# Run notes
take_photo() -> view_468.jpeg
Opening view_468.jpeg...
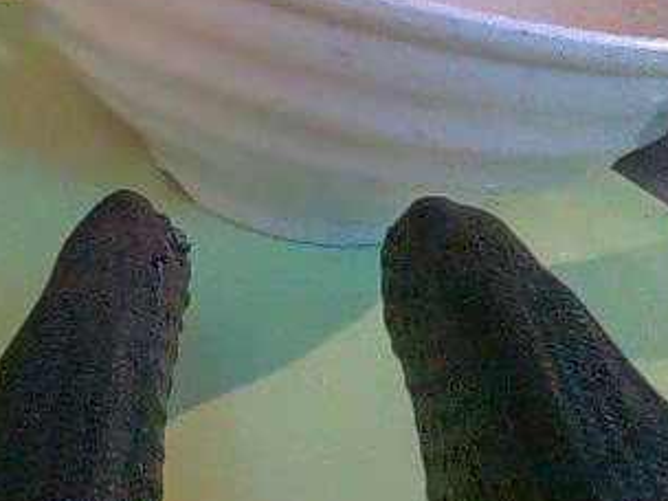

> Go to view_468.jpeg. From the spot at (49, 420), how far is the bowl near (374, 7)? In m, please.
0.074
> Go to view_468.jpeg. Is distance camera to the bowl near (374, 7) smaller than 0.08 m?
no
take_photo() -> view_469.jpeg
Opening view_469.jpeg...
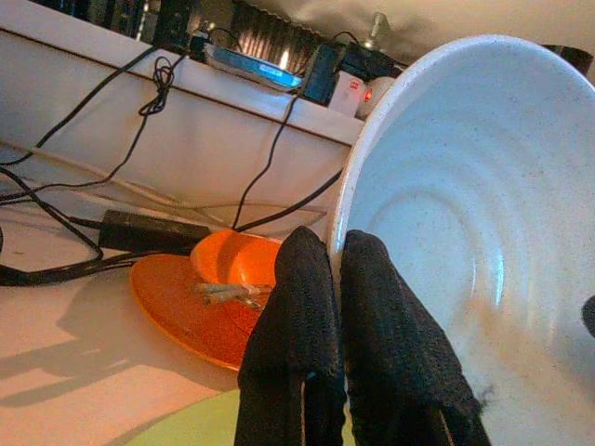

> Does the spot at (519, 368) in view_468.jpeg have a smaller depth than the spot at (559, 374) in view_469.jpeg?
yes
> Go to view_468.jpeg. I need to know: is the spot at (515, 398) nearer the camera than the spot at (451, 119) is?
yes
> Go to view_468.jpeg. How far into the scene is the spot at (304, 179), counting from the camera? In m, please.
0.154
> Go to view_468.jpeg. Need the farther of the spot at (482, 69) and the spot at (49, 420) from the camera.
spot at (482, 69)
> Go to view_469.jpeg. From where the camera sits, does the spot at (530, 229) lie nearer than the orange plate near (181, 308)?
yes
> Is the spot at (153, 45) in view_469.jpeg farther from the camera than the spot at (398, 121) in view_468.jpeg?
yes
